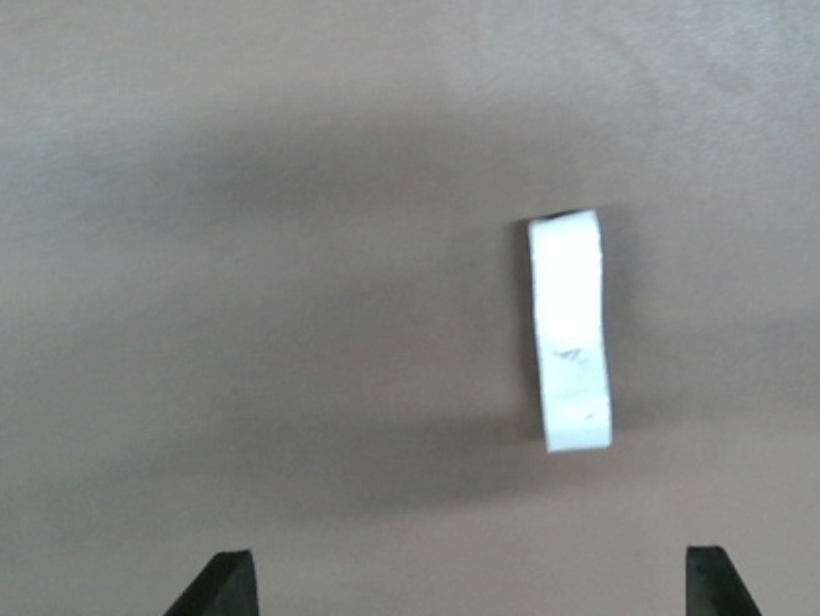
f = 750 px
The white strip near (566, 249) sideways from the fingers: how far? 2.4 centimetres right
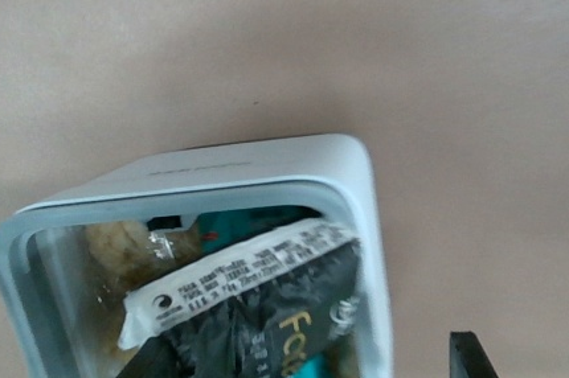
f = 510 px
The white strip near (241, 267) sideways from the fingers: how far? 2.3 centimetres left
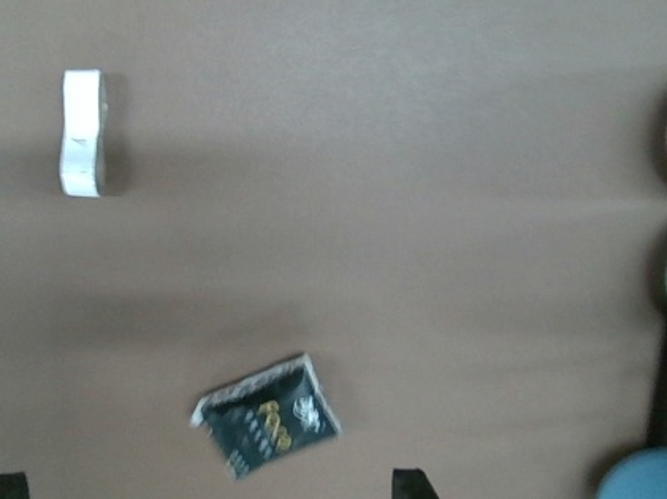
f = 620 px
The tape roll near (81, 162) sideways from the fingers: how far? 8.5 centimetres left
